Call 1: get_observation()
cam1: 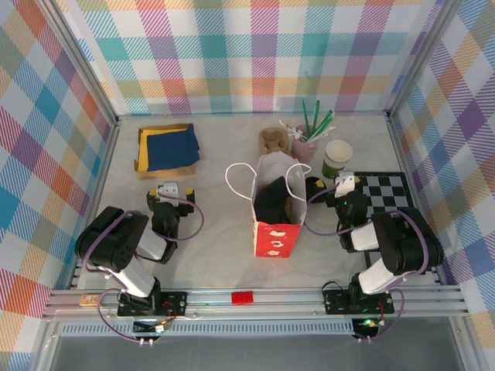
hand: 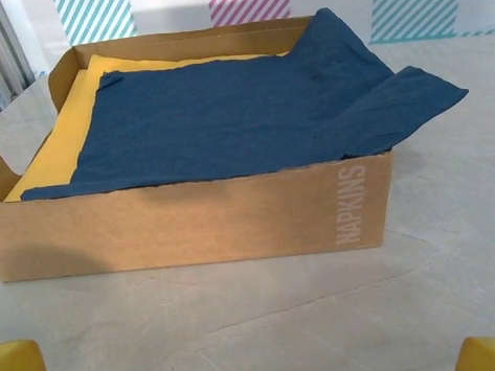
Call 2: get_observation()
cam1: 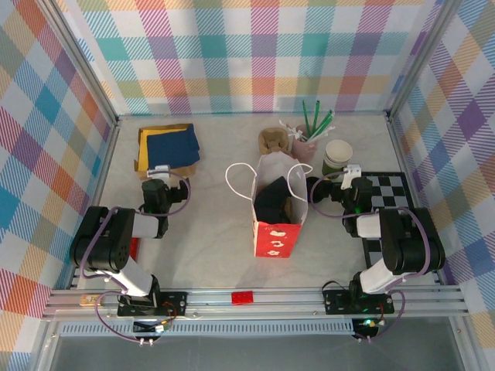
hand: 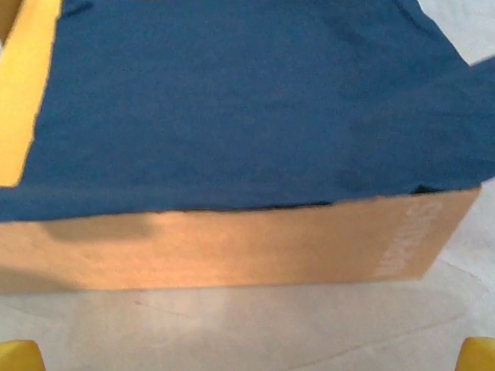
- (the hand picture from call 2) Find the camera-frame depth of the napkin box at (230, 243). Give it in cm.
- The depth is 13.8 centimetres.
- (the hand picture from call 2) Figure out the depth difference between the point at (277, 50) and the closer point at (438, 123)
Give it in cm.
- 7.7 centimetres more distance.
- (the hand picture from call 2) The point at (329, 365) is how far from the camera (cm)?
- Maybe 14.7 centimetres.
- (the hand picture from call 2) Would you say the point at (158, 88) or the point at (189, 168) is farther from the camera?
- I'd go with the point at (158, 88).
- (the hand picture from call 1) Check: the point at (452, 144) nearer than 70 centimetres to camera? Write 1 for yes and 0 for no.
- 1
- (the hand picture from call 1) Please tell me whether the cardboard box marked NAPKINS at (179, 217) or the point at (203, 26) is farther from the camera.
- Probably the point at (203, 26).
